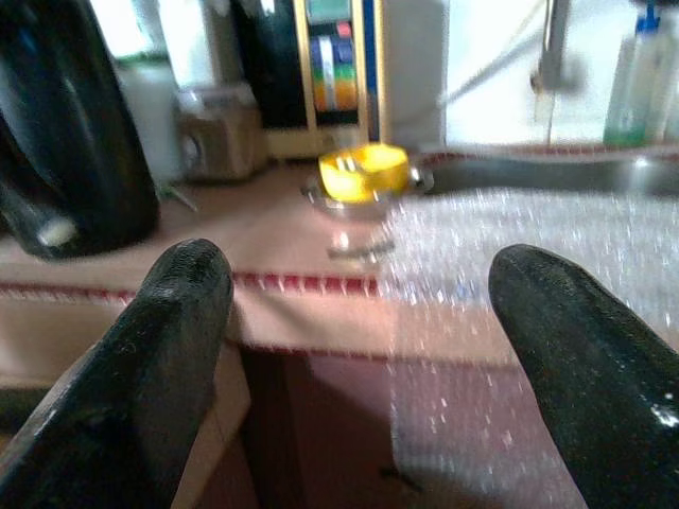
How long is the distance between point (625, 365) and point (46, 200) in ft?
1.571

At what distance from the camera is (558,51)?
73.5cm

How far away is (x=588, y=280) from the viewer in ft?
0.267

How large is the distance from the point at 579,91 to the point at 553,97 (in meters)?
0.043

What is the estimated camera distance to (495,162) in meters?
0.744

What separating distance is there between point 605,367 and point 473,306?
10.85 inches

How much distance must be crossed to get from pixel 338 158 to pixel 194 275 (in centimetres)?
49.3

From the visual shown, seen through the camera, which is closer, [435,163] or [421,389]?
[421,389]

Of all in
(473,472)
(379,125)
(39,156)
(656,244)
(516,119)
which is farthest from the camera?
(516,119)

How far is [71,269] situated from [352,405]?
0.333 m

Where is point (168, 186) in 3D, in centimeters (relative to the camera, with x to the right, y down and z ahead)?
(-27.2, -10.6, 66.7)

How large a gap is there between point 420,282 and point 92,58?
1.259 feet

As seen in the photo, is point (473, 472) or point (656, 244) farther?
point (473, 472)

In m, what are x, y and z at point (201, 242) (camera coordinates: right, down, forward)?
(-0.031, -0.003, 0.095)

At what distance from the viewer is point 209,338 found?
85mm

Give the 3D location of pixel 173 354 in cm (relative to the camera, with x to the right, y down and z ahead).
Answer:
(-2.7, 1.6, 6.8)

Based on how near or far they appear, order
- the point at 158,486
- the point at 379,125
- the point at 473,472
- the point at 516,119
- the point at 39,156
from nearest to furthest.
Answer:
the point at 158,486
the point at 39,156
the point at 473,472
the point at 379,125
the point at 516,119

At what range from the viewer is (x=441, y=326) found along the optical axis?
0.351m

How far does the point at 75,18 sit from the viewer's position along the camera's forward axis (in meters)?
0.407

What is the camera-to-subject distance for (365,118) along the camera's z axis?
687 millimetres

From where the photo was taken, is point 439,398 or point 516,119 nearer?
point 439,398

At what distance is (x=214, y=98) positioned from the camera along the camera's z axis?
2.040 ft

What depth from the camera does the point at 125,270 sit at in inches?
16.96
